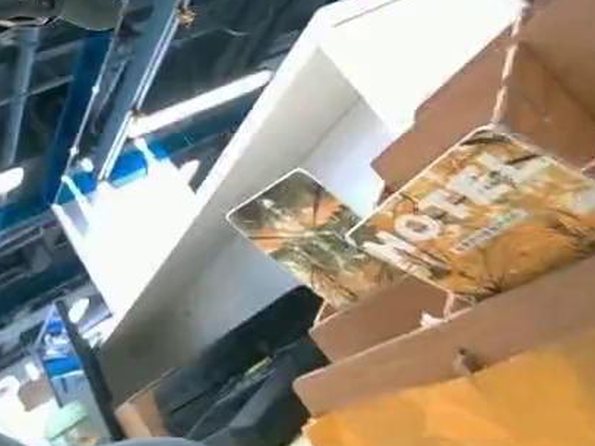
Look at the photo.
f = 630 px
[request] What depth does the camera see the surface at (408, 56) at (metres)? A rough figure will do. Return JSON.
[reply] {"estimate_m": 0.46}
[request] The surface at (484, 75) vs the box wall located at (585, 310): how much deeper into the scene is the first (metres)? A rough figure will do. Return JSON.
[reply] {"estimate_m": 0.14}
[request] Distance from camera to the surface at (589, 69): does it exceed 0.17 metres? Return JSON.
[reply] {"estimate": true}
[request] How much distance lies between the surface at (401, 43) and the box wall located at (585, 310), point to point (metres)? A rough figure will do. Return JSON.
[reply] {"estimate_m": 0.34}
